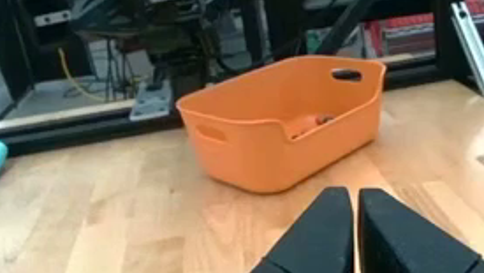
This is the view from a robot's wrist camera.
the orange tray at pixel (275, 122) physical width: 20.8 cm
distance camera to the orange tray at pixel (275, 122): 50.5 cm
